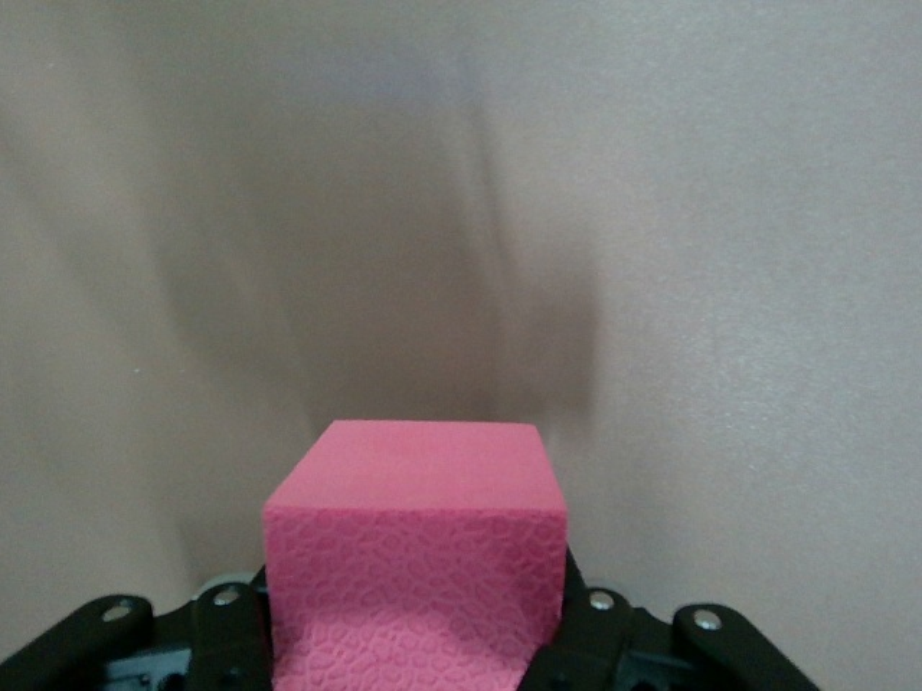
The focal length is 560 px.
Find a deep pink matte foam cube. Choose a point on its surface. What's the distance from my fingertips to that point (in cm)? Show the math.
Where the fingertips would meet: at (430, 562), depth ≈ 16.4 cm
Deep pink matte foam cube: at (418, 533), depth ≈ 10.8 cm
Forward = object depth − fingertip depth = 10.8 − 16.4 = -5.6 cm
Right of the fingertips ≈ 0.1 cm
Down from the fingertips ≈ -2.7 cm
Distance = √(forward² + right² + down²) = √((-5.6)² + 0.1² + (-2.7)²) = 6.2 cm
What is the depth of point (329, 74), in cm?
16.9
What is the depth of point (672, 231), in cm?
16.3
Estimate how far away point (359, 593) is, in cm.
10.9
